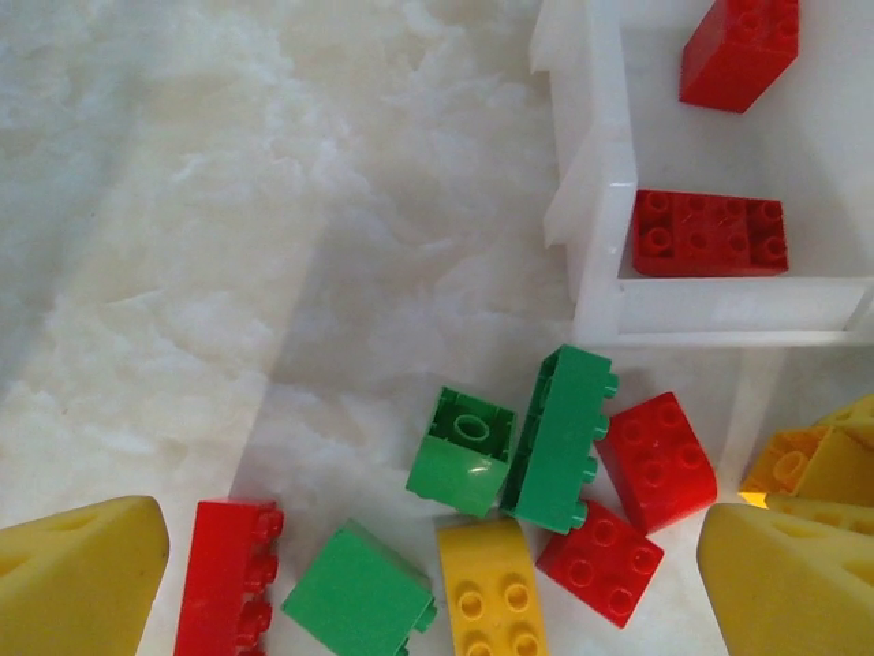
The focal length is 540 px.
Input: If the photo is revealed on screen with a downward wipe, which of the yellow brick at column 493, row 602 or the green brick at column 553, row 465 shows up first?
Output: the green brick
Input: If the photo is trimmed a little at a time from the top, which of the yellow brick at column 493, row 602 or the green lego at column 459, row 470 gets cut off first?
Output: the green lego
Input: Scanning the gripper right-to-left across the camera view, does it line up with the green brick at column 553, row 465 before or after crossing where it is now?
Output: before
